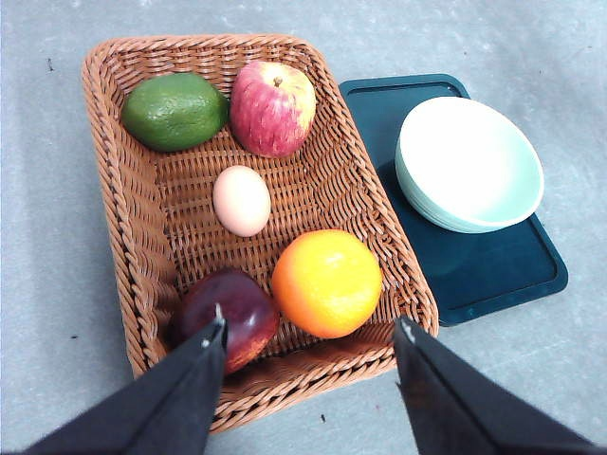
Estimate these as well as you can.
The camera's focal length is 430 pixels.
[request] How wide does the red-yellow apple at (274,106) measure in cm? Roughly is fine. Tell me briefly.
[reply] About 7 cm.
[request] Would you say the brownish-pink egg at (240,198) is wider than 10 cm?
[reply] No
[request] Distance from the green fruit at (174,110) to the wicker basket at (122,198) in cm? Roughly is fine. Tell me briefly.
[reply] Around 8 cm, point to point.
